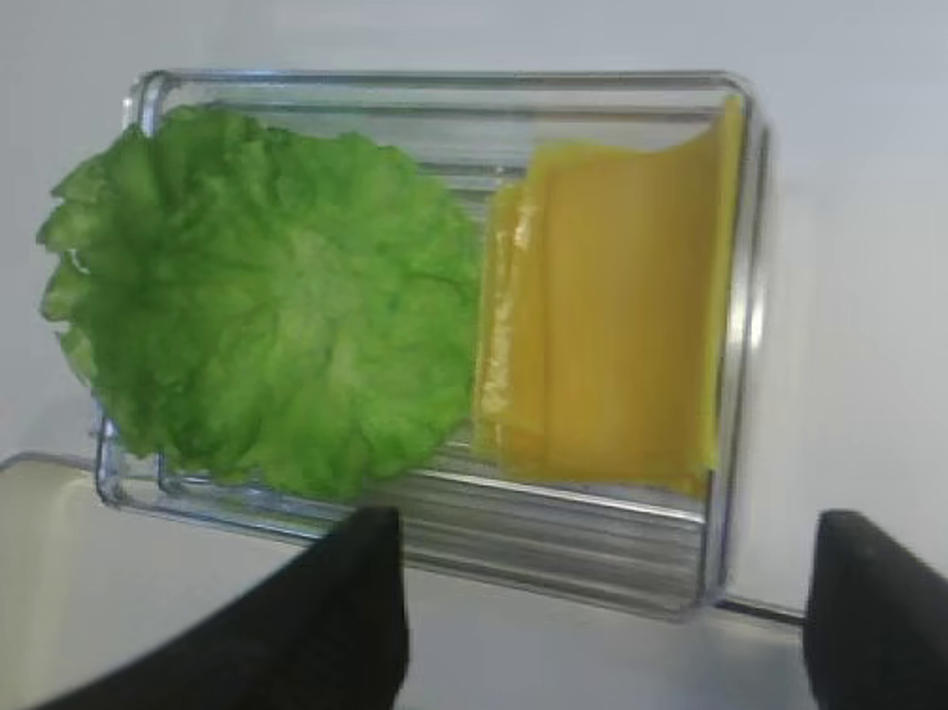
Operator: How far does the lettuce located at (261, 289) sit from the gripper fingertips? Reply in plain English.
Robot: The gap between the jaw tips and the lettuce located at (261, 289) is about 8.8 inches.
